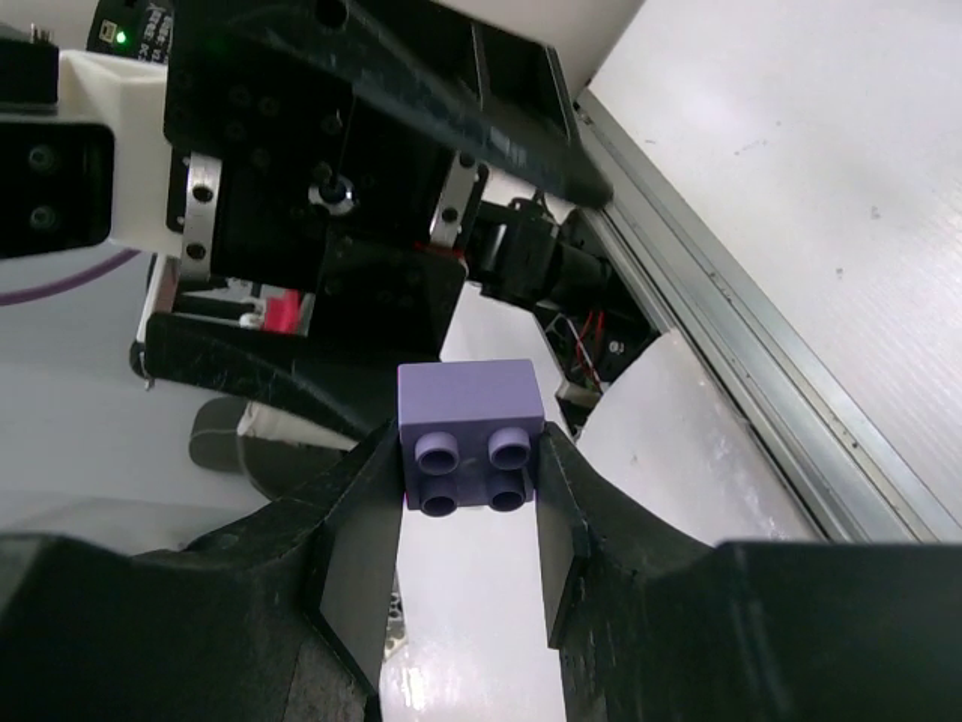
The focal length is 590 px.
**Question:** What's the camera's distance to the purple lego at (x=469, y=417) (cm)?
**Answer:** 12.5 cm

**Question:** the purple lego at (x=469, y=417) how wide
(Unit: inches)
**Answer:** 1.2 in

